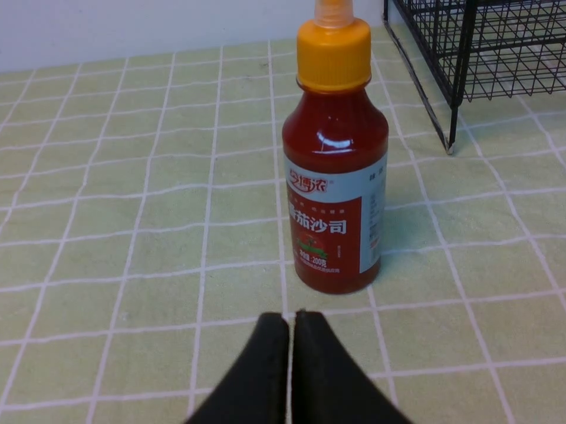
distance from camera to point column 514, row 123? Roughly is fine. -> around 16 inches
Give an estimate of the distance between point column 132, row 121 and point column 516, row 75. Roughly is fine. -> around 13 inches
what depth is point column 533, row 165 at
Roughly is fine. -> around 14 inches
Could you figure out which of point column 359, row 77 and point column 59, row 243 is farther away? -> point column 59, row 243
How far are point column 359, row 77 and point column 526, row 242 from each other? Roughly is fine. -> around 6 inches
distance from camera to point column 132, row 121? Roughly is fine. -> around 18 inches
Which of these two is further from the camera: point column 526, row 242, point column 516, row 75? -> point column 516, row 75
